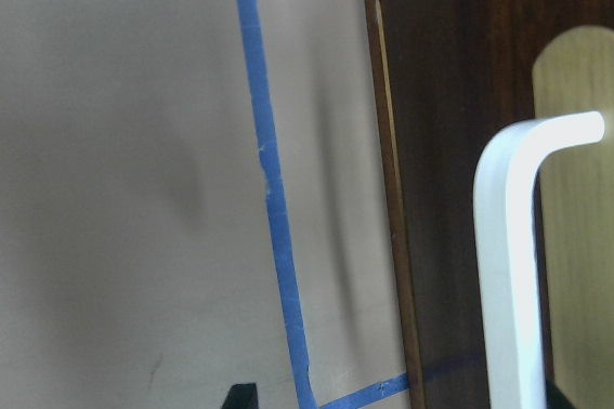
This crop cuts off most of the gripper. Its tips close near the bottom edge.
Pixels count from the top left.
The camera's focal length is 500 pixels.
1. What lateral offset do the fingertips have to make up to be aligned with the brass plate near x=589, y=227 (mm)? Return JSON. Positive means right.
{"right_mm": 59}
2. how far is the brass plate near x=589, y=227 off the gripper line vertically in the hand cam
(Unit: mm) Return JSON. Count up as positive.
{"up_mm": 56}
